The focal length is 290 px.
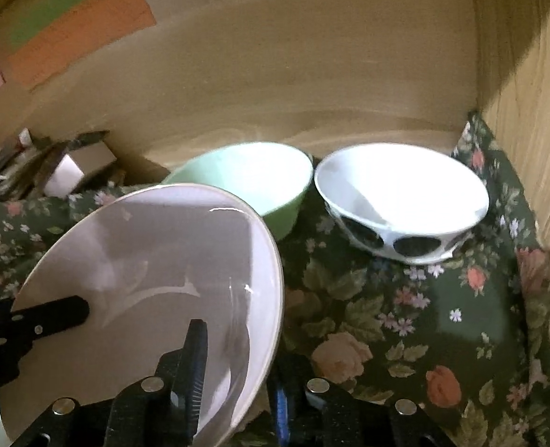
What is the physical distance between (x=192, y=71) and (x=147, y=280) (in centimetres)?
20.5

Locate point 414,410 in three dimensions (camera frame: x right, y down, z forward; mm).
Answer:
(42, 50, 62)

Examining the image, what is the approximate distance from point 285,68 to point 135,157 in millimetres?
200

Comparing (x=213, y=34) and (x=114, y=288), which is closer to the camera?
(x=114, y=288)

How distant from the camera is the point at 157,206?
0.486 feet

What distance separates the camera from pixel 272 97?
0.873 ft

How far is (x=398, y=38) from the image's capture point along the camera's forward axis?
0.692ft

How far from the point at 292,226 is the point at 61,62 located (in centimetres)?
30.8

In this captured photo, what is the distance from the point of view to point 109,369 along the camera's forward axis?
4.83 inches

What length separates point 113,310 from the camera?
147 mm

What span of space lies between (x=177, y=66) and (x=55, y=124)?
0.18 metres

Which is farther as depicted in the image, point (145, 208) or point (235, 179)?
point (235, 179)

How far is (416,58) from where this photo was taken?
0.722 ft

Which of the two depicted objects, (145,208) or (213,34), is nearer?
(145,208)

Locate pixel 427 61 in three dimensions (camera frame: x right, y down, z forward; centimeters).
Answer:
(15.0, -15.7, 21.9)

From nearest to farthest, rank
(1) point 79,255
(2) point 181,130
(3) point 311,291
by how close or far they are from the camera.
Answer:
1. (1) point 79,255
2. (3) point 311,291
3. (2) point 181,130

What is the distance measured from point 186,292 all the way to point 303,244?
110 millimetres

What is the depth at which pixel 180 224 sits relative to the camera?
0.15 metres

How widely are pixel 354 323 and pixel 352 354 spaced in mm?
21

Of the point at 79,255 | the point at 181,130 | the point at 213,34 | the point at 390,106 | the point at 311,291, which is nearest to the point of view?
the point at 79,255

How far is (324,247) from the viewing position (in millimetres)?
225

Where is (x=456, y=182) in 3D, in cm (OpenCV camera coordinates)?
(15.4, -3.9, 21.2)

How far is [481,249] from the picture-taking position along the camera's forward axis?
195 millimetres
